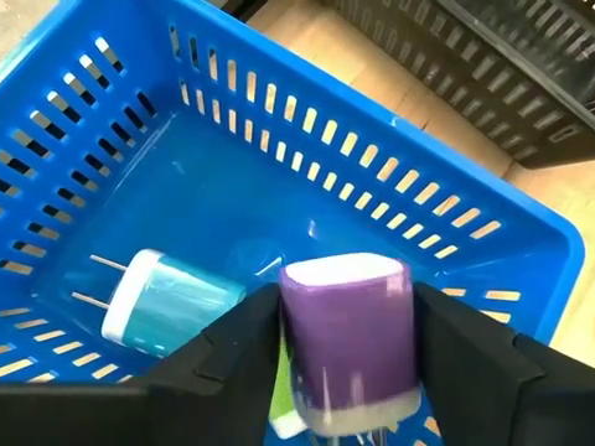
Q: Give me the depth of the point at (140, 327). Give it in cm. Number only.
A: 11.0
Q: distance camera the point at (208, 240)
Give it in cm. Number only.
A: 14.7
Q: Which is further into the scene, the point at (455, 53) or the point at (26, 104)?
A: point at (455, 53)
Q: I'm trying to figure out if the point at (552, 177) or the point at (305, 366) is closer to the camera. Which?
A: point at (305, 366)
